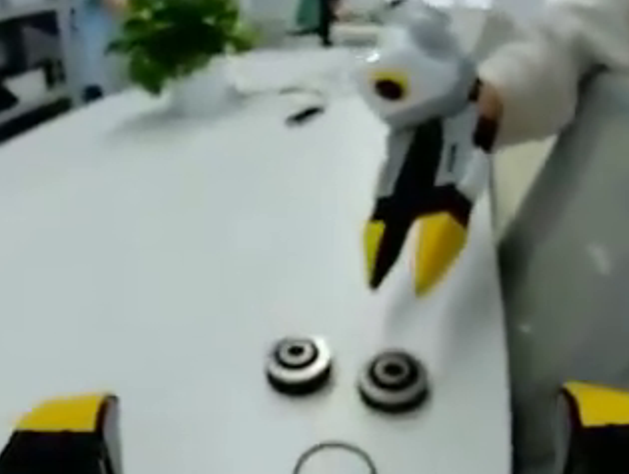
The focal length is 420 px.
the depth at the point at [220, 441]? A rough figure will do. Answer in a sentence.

It's 230 millimeters away.

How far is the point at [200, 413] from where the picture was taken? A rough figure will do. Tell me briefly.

Approximately 247 millimeters.

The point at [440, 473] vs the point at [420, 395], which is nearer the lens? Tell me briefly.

The point at [440, 473], by the look of it.

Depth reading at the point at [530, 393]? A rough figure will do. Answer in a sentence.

The depth is 273 millimeters.

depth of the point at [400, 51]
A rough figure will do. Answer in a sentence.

The depth is 258 millimeters.

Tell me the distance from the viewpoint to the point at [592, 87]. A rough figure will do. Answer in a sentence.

I'd estimate 299 millimeters.

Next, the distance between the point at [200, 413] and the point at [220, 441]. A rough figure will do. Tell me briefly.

Best guess: 26 millimeters.

